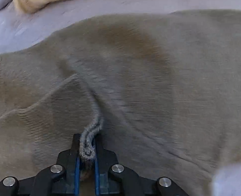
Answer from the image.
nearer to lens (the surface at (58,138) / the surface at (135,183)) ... The surface at (135,183).
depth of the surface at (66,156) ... 8 centimeters.
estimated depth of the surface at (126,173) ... 7 centimeters.
